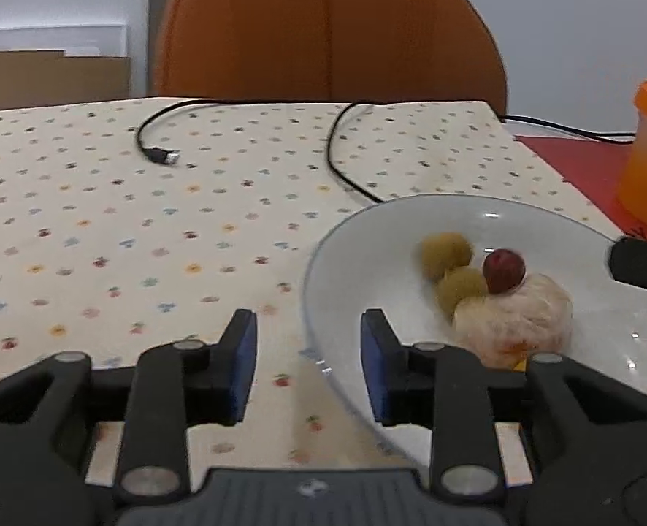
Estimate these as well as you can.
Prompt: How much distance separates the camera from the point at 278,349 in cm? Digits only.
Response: 25

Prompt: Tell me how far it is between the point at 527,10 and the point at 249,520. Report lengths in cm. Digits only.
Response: 138

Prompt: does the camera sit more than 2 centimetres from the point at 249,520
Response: yes

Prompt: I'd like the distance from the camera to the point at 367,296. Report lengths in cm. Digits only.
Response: 26

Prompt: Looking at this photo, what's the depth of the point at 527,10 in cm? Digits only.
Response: 117

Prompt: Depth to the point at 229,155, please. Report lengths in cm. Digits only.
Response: 40

